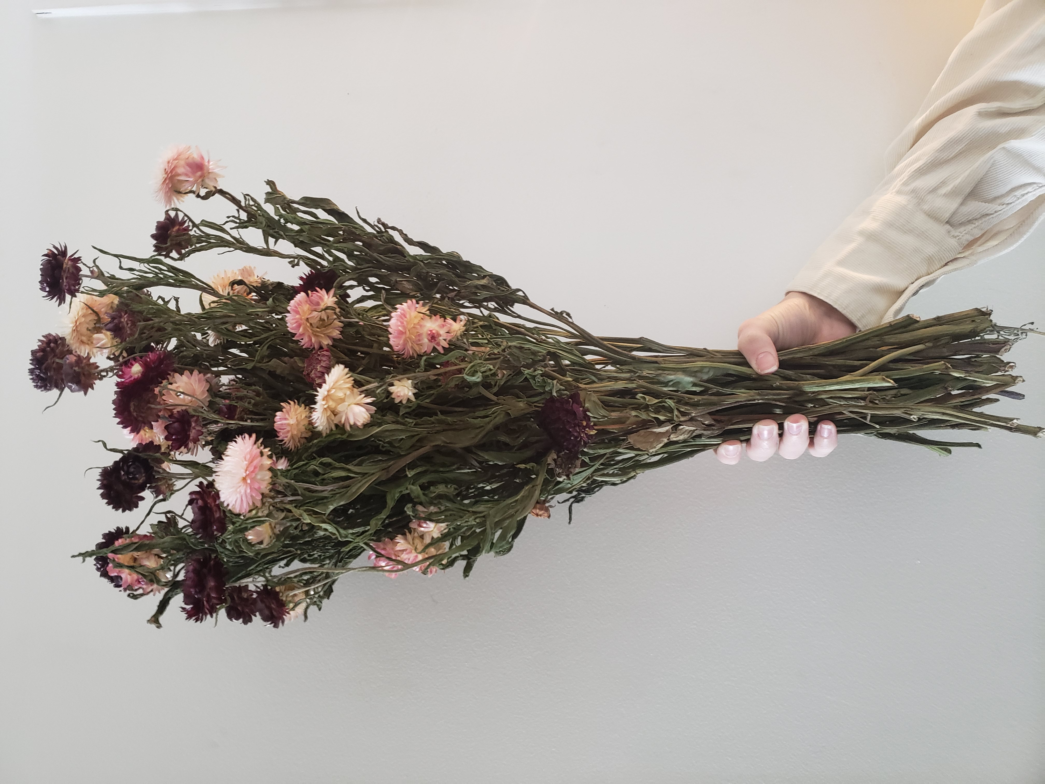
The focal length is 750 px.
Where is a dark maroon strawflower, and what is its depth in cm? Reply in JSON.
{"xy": [565, 429], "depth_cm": 41.4}
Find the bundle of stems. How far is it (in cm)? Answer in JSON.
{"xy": [467, 408], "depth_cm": 45.5}
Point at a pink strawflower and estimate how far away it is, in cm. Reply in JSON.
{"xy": [244, 474], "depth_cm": 37.4}
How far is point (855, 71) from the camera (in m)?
0.661
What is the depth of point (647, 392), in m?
0.489
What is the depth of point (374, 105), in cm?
67.9
